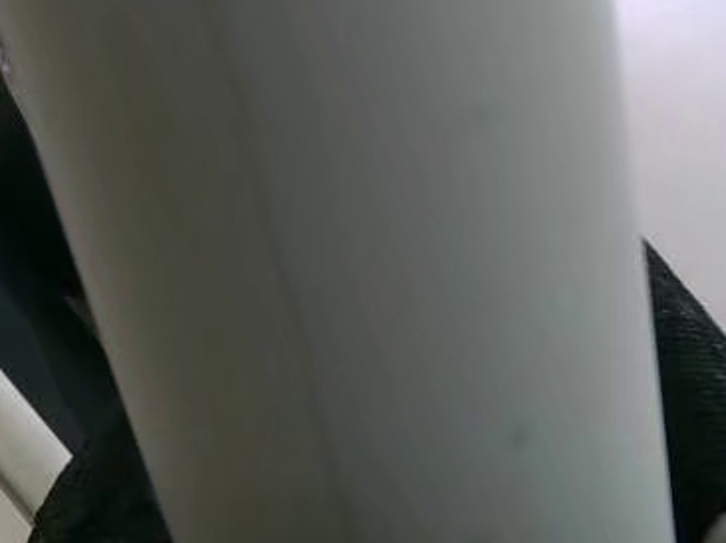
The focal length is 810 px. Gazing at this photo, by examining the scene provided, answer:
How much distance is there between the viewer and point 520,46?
0.054 meters

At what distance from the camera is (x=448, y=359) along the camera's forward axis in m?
0.057

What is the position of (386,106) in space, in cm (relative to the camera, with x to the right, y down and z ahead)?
(0.1, -1.1, 5.3)

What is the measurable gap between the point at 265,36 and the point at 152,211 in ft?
0.049

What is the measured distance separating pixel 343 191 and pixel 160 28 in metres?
0.016

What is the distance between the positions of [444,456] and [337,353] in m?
0.010

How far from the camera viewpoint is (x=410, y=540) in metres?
0.058

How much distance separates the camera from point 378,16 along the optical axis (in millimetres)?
51

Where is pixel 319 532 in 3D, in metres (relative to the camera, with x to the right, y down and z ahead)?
(-0.003, 0.018, 0.059)

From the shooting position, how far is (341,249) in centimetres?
5.6

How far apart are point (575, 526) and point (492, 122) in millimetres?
28

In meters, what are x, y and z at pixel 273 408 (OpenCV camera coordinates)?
(-0.007, 0.010, 0.059)

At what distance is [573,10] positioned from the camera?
0.185 feet

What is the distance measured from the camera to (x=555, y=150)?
2.25 inches

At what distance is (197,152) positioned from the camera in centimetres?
5.5

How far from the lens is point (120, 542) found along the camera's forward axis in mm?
63
